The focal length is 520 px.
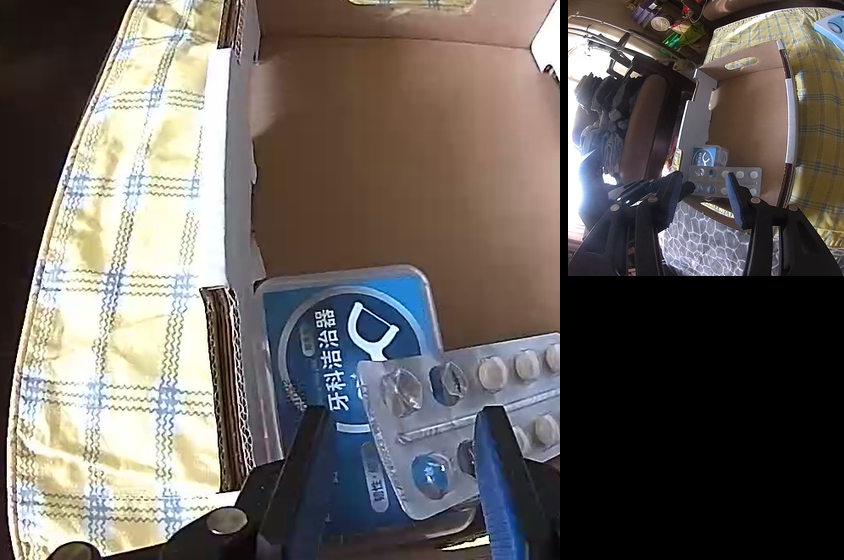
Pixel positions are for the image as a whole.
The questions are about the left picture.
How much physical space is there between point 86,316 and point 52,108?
715 mm

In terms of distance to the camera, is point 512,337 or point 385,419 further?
point 512,337

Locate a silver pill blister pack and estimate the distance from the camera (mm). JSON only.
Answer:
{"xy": [493, 372], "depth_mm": 160}

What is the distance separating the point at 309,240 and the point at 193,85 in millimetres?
103

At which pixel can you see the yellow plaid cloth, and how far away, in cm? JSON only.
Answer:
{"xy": [113, 221], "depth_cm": 22.0}

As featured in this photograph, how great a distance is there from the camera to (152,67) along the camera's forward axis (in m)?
0.252

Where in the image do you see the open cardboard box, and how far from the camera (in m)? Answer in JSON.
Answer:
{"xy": [409, 153], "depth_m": 0.230}

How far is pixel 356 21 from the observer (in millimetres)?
251

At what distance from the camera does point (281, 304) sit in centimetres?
16.7

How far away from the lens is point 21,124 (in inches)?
30.20

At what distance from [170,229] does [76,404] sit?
0.265 ft

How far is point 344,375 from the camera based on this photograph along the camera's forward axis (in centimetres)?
15.7

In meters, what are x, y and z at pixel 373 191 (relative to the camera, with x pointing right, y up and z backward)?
(0.040, 0.038, -0.222)

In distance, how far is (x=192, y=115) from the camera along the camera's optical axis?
240 mm

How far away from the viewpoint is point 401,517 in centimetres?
14.0

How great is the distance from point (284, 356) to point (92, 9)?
970mm

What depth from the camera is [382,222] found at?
216mm

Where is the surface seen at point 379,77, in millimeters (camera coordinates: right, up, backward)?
(47, 103, -249)

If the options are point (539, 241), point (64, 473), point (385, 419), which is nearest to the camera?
point (385, 419)

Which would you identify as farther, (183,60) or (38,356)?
(183,60)

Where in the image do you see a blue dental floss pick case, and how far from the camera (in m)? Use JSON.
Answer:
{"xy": [325, 339], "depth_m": 0.162}
